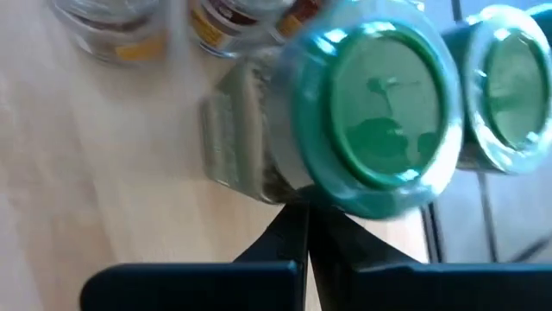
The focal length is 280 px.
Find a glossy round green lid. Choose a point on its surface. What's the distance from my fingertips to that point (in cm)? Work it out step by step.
Where the fingertips would meet: pixel (307, 203), depth ≈ 10.9 cm
Glossy round green lid: pixel (385, 111), depth ≈ 7.7 cm
Ahead = object depth − fingertip depth = 7.7 − 10.9 = -3.2 cm
Right of the fingertips ≈ 1.9 cm
Down from the fingertips ≈ -3.1 cm
Distance = √(ahead² + right² + down²) = √((-3.2)² + 1.9² + (-3.1)²) = 4.8 cm
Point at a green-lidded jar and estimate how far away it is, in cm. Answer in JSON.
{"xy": [365, 116], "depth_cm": 7.6}
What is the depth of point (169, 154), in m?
0.14
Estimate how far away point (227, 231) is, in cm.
15.1
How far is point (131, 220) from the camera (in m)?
0.13
